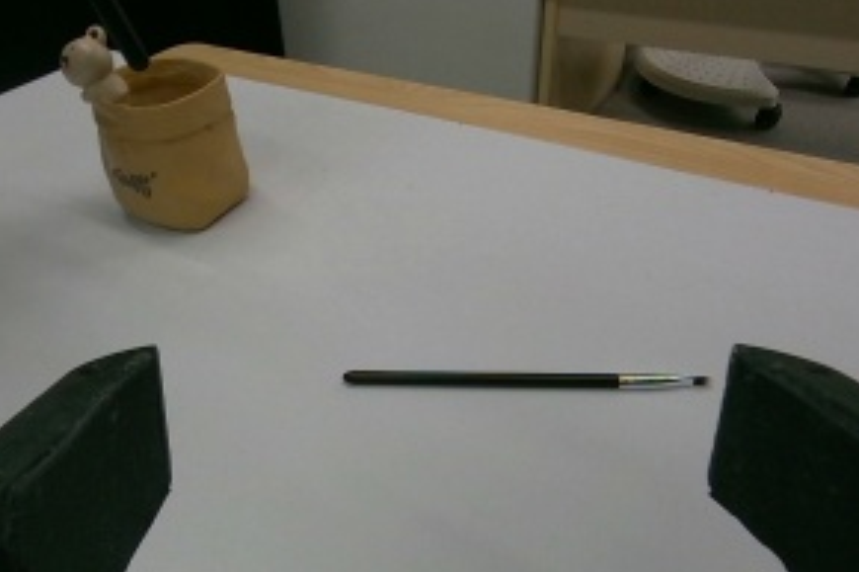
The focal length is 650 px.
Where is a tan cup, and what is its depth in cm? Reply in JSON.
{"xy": [176, 164], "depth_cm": 35.0}
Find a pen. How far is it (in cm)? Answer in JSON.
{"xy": [383, 377], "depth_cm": 27.6}
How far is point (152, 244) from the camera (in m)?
0.372
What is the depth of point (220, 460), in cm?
25.3
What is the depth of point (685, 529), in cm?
21.7
